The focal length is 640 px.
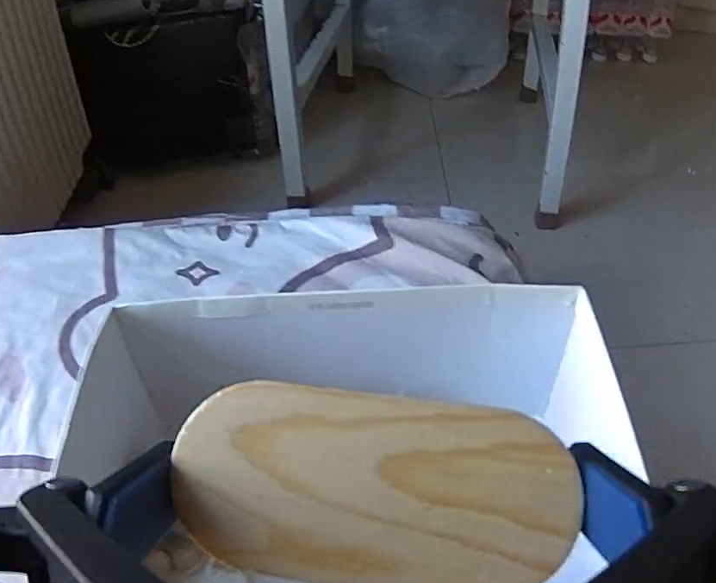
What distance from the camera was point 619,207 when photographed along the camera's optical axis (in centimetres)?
83.2

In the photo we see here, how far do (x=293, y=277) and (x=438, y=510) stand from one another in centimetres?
41.0

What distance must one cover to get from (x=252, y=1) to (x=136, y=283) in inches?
21.72

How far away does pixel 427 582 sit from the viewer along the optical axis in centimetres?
11.3

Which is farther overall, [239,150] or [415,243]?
[239,150]

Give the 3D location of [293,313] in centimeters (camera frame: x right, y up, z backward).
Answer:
(-3.4, -1.2, -34.0)

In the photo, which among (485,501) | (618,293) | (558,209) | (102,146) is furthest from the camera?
(102,146)

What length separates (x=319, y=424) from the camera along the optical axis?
0.12 meters

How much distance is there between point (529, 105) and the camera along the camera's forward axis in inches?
41.11

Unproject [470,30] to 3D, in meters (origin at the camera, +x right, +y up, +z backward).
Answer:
(0.185, 0.435, -1.001)

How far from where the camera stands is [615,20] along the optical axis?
3.628 feet

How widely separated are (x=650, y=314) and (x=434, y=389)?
42.3cm

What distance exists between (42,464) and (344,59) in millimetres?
879

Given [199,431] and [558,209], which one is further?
[558,209]

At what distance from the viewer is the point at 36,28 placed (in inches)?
27.39

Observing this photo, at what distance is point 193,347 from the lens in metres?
0.35

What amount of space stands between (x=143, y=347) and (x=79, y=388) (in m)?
0.07

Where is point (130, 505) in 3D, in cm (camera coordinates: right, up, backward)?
(-4.0, -3.7, -10.3)

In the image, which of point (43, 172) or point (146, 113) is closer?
point (43, 172)

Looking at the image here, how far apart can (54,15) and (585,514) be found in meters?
0.88

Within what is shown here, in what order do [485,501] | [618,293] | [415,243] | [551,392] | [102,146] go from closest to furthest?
1. [485,501]
2. [551,392]
3. [415,243]
4. [618,293]
5. [102,146]

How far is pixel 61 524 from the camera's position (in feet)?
0.24

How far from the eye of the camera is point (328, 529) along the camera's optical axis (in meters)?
0.12
